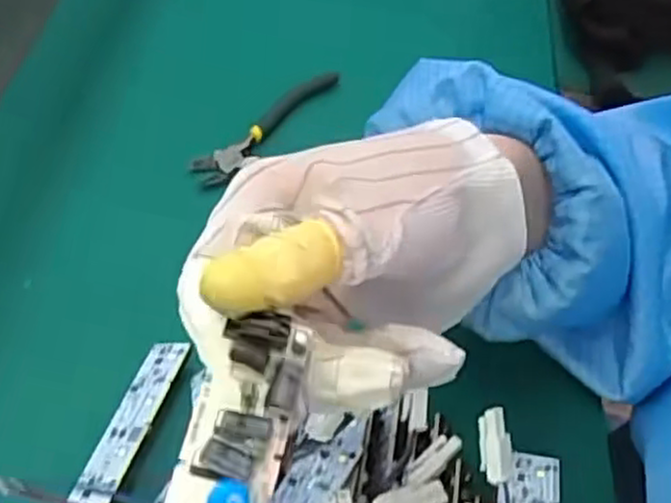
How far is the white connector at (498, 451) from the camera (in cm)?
27.3
